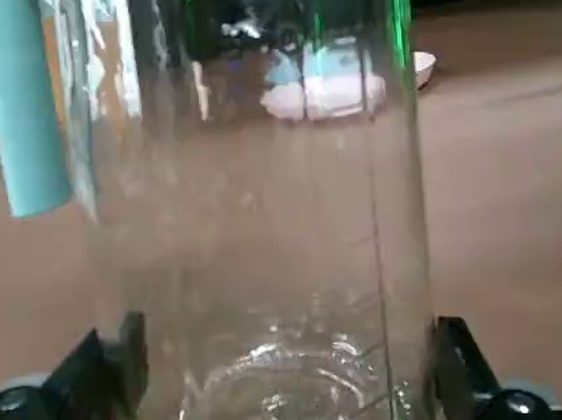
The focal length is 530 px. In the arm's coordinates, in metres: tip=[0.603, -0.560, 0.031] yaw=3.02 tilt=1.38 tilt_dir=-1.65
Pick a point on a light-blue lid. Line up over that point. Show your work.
Light-blue lid: at (8, 52)
Spot straight below the gripper: (307, 407)
Gap right in the image ≈ -0.069 m
Gap up in the image ≈ 0.026 m
Image right, in the arm's axes = (cos(yaw), sin(yaw)) = (cos(3.02), sin(3.02)) = (-0.993, 0.121)
Image up, in the arm's axes = (-sin(yaw), cos(yaw)) = (-0.121, -0.993)
Move = gap right × image right + gap up × image up = -0.069 × (-0.993, 0.121) + 0.026 × (-0.121, -0.993) = (0.065, -0.034) m
New position = tip + move = (0.603, -0.560) + (0.065, -0.034) = (0.668, -0.594) m
Length of the move = √(0.065² + (-0.034)²) = 0.073 m
Lined up before moving (within 0.02 m)? 0.073 ≥ 0.02, so no
